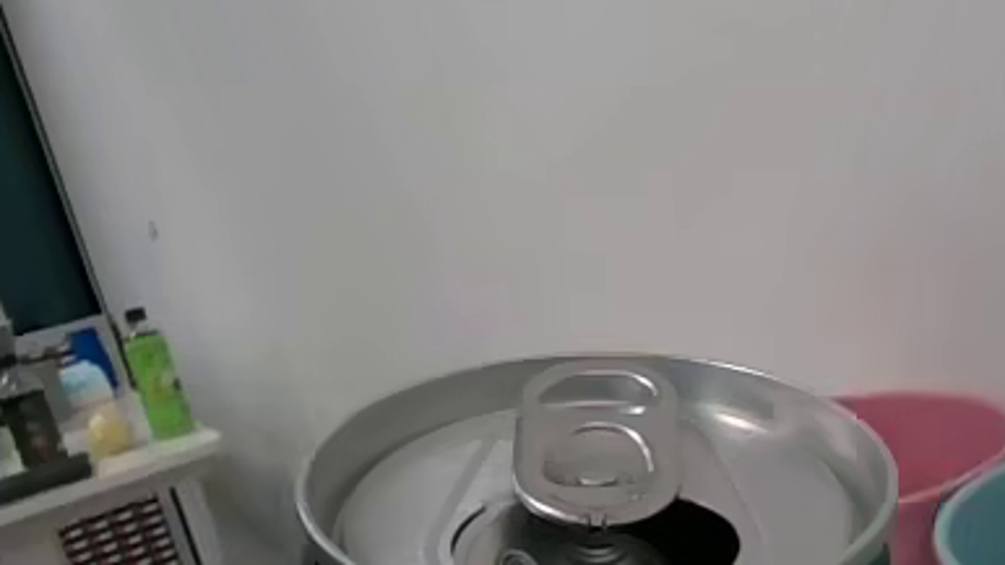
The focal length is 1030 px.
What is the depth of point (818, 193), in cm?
54.7
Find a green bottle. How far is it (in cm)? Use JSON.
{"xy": [149, 358], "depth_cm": 156.4}
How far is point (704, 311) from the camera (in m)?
0.667
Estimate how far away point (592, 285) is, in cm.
77.4
